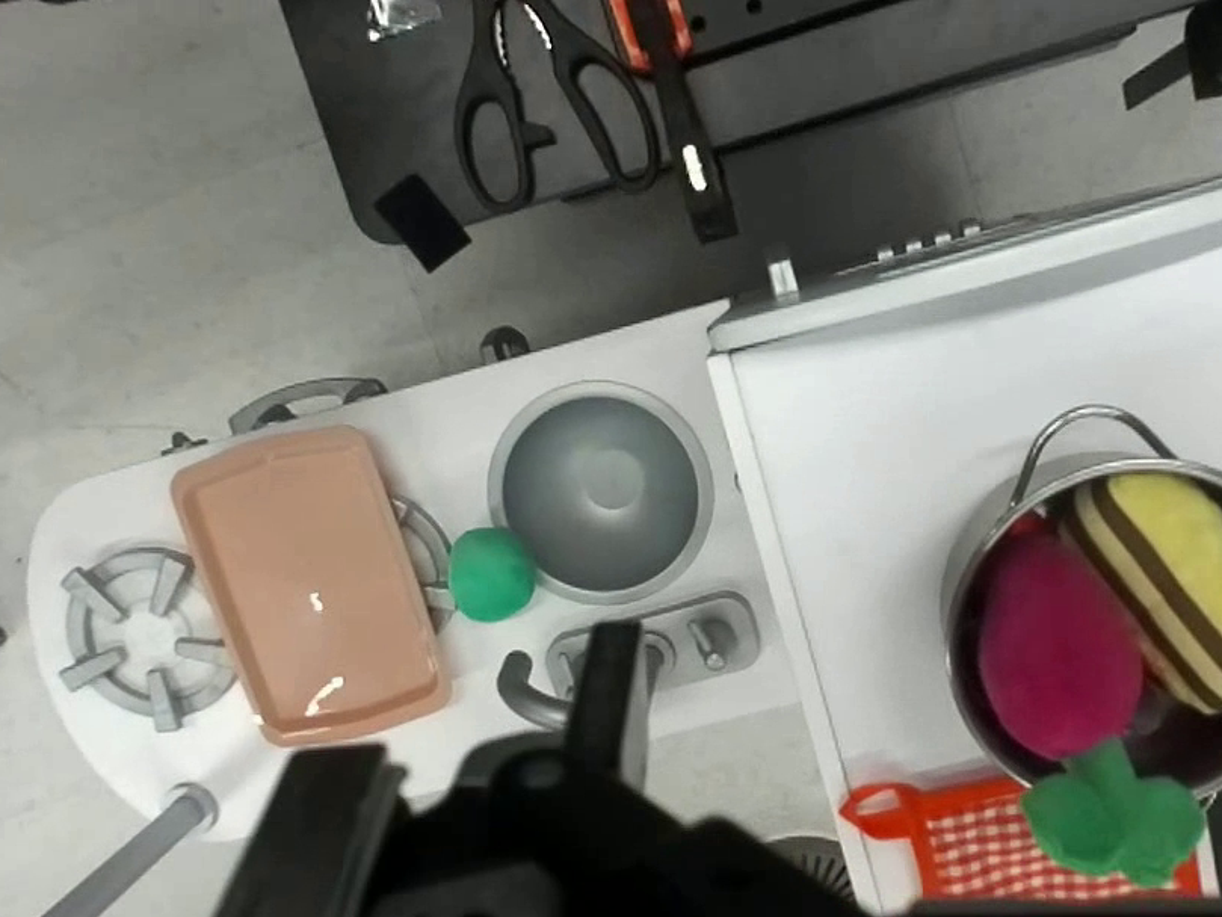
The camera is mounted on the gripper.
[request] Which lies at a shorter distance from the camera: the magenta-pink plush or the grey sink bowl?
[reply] Of the magenta-pink plush and the grey sink bowl, nearest the camera position is the magenta-pink plush.
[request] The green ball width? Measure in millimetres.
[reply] The span of the green ball from edge to edge is 61 millimeters.
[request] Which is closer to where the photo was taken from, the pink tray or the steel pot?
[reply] Of the steel pot and the pink tray, the one nearer the lens is the steel pot.
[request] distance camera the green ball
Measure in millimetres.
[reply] Along the camera's viewing axis, the green ball is 769 millimeters out.
